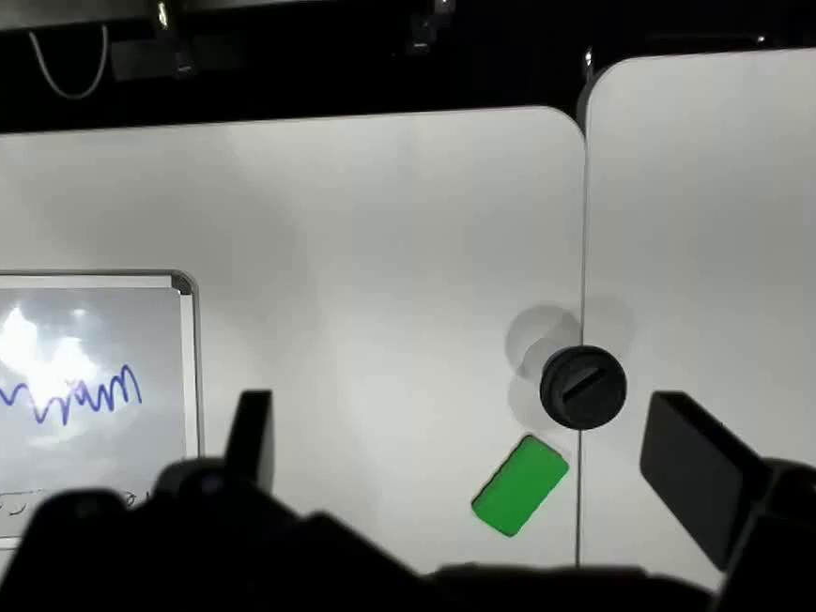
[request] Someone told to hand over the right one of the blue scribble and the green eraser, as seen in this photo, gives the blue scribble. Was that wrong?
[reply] yes
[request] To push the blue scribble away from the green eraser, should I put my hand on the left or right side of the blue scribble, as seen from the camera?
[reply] right
